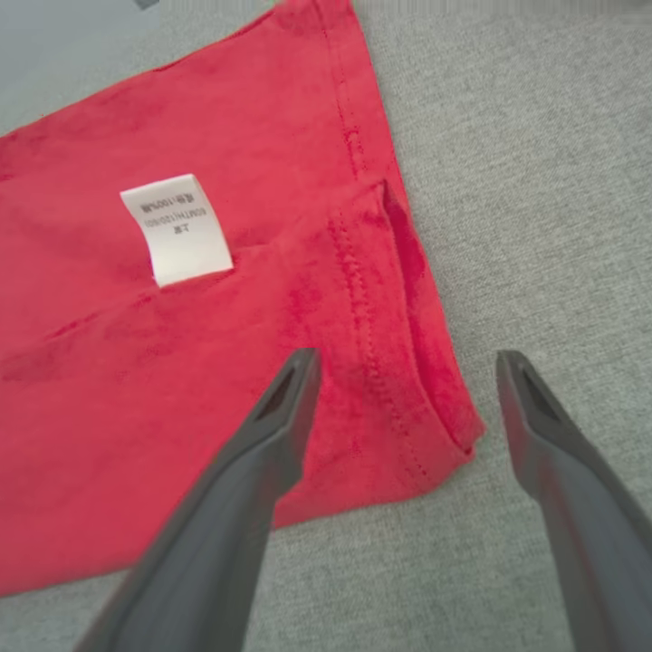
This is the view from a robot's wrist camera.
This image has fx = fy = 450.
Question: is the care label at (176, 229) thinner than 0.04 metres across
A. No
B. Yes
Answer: B

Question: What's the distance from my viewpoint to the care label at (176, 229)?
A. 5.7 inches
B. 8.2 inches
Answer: A

